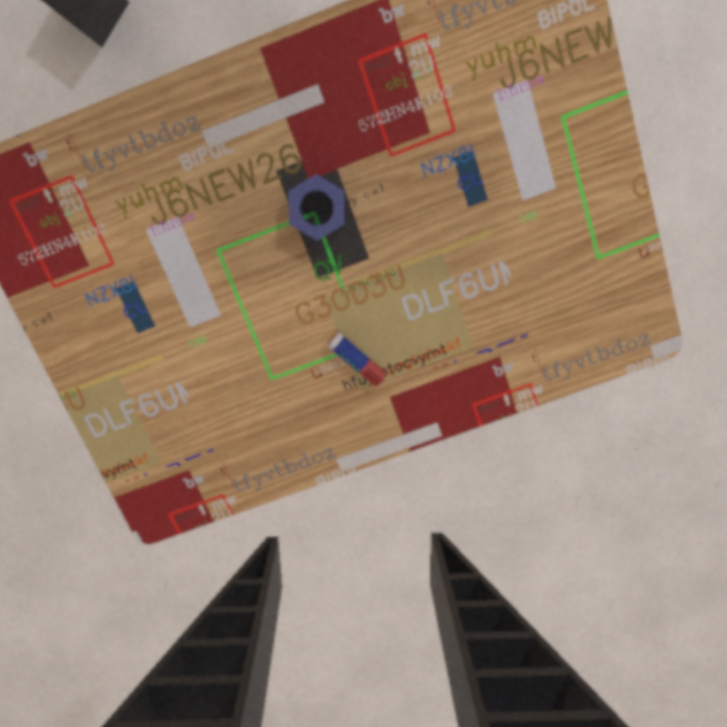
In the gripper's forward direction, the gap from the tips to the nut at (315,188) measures two hundred seventy-two millimetres.
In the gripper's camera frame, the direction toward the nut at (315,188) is up.
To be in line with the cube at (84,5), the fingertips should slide one hundred sixty-two millimetres left.
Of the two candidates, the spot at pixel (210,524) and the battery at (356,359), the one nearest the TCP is the battery at (356,359).
